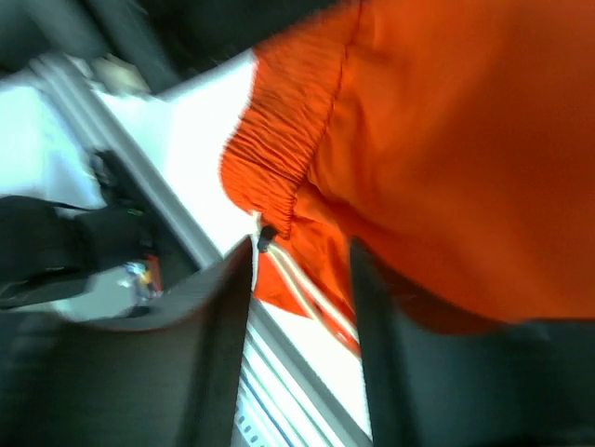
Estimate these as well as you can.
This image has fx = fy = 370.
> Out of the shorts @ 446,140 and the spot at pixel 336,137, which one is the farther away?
The spot at pixel 336,137
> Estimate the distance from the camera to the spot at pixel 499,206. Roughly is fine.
14 centimetres
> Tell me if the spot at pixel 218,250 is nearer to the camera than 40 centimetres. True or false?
True
